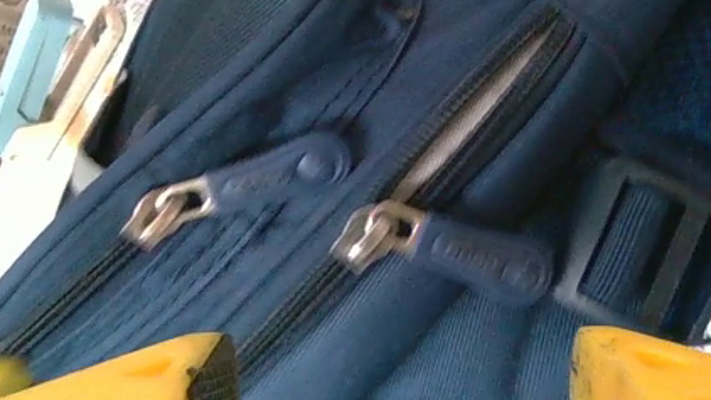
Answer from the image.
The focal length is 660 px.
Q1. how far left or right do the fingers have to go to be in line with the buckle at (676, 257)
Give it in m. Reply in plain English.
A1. Compared with the fingertips, the buckle at (676, 257) sits off to the side by 0.052 m to the right.

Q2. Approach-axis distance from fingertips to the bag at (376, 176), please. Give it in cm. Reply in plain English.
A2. Along the tool axis, the bag at (376, 176) sits beyond the tool tip by 4.4 cm.

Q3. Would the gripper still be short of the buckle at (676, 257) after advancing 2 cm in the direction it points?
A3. yes

